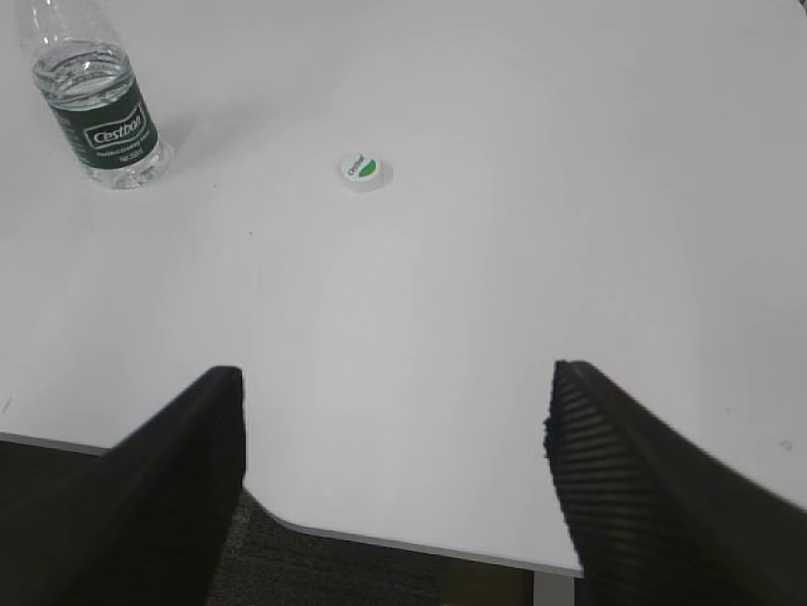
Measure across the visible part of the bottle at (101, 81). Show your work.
True size: about 5.2 cm
Edge pixels: (50, 106), (130, 68)
Apparent size = sqrt((130 - 50)^2 + (106 - 68)^2) = 89 px
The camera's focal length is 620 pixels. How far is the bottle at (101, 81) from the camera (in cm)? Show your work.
Depth = focal length * true size / apparent size = 620 * 5.2 / 89 = 36.2 cm
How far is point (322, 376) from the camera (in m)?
0.385
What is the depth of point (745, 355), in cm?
39.7
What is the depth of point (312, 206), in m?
0.469
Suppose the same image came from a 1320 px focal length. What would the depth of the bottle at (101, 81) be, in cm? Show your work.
Depth = focal length * true size / apparent size = 1320 * 5.2 / 89 = 77.1 cm
